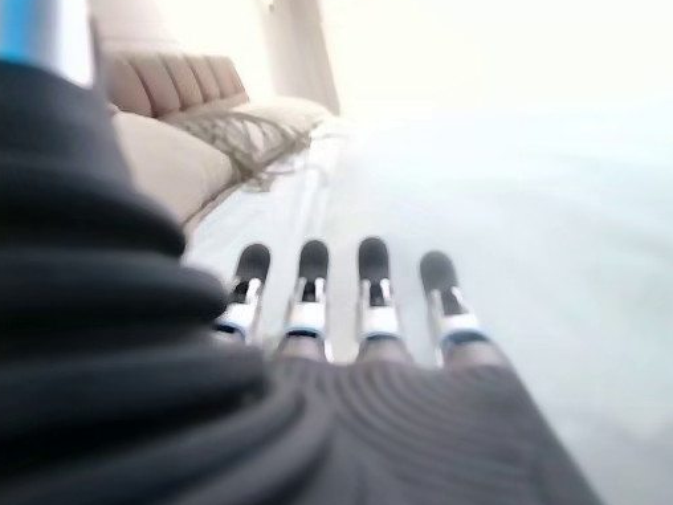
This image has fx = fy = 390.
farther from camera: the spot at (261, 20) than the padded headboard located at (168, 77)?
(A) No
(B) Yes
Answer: (B) Yes
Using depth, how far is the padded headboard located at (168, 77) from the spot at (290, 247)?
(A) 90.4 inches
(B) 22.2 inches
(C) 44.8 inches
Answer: (C) 44.8 inches
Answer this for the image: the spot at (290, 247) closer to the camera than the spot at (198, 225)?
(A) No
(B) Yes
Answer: (B) Yes
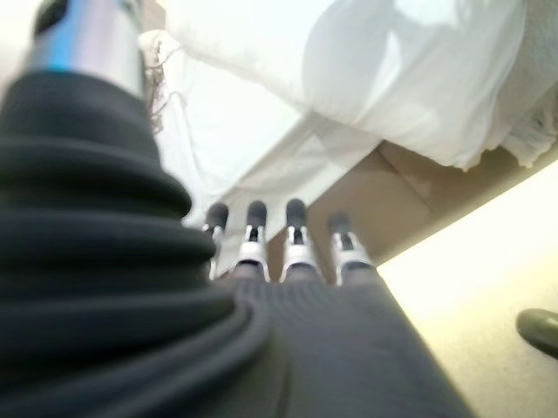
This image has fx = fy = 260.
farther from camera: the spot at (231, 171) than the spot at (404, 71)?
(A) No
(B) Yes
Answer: (B) Yes
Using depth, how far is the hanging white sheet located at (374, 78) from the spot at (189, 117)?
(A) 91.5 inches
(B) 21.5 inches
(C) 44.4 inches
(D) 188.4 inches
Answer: (B) 21.5 inches
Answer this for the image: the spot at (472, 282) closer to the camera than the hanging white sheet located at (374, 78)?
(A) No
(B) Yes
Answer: (A) No
